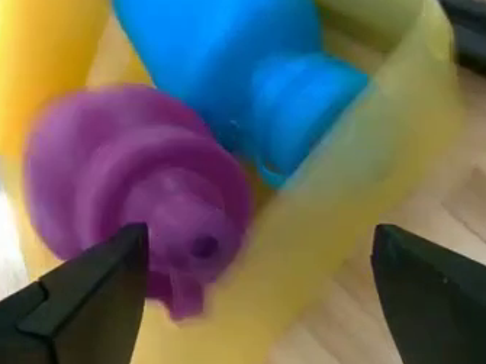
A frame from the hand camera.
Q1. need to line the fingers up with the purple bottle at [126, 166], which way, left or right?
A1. The lateral correction needed for the purple bottle at [126, 166] is to the left.

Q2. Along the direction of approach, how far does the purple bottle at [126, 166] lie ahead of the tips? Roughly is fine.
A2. Ignoring sideways offset, the purple bottle at [126, 166] is ahead of the fingertips along the approach axis by 0.02 m.

